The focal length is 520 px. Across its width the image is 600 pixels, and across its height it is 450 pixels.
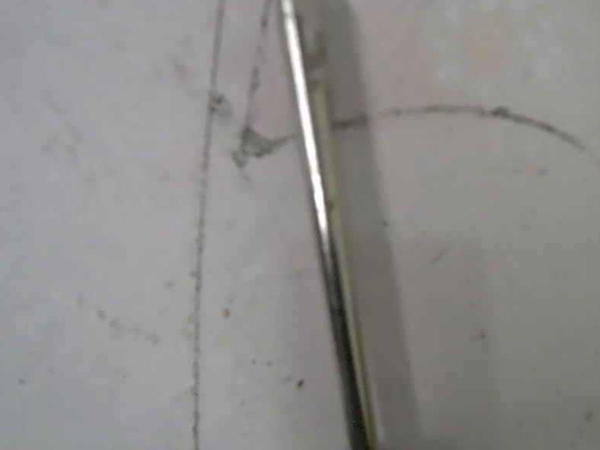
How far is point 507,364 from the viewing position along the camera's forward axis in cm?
8.4

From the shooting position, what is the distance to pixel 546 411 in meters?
0.087

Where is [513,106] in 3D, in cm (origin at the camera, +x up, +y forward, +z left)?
(1.6, 7.0, -3.1)

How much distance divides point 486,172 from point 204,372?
54 mm

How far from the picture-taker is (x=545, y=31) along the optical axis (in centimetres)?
6.6

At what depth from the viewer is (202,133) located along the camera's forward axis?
75 millimetres

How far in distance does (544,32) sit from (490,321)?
0.042 meters

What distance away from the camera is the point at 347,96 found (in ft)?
0.234

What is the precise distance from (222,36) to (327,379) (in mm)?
52

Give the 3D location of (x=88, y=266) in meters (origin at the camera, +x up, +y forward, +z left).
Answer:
(-0.006, 0.082, 0.030)

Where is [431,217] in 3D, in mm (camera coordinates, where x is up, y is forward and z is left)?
(1, 76, -20)

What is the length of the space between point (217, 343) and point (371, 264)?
0.028 m

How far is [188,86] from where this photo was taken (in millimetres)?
73

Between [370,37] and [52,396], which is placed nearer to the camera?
[370,37]

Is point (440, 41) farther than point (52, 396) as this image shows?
No

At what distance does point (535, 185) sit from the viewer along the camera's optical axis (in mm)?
73

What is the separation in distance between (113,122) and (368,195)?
0.118 ft

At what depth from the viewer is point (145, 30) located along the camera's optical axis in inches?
2.79

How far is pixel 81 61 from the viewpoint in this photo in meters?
0.073

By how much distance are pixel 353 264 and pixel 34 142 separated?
47 millimetres
